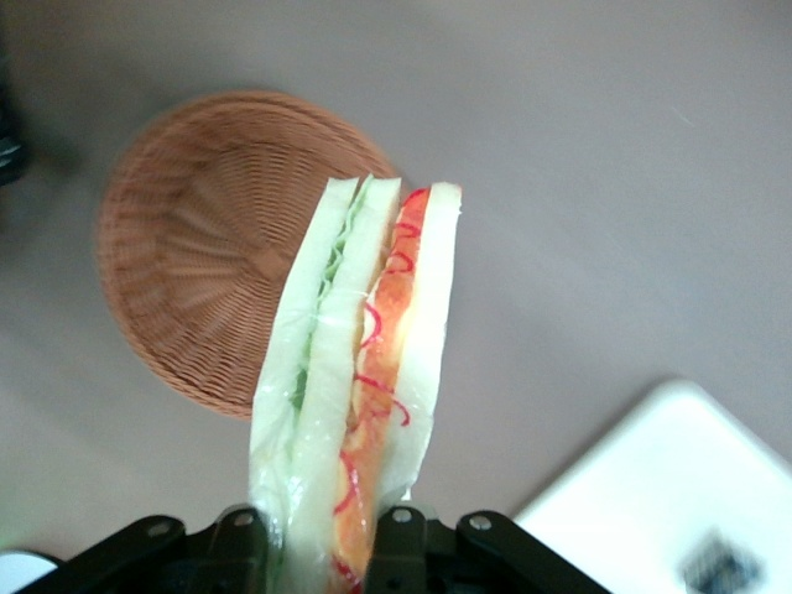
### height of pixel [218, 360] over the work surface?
3.0 cm

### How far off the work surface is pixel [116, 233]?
5.2 cm

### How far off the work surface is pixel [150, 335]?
5.4 cm

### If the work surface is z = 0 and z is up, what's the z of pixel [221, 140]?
2.7 cm

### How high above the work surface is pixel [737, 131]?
0.0 cm

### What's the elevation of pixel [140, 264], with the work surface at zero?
4.0 cm

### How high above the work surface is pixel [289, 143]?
1.7 cm

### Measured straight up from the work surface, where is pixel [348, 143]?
3.4 cm

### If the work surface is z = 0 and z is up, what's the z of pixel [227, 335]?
1.6 cm

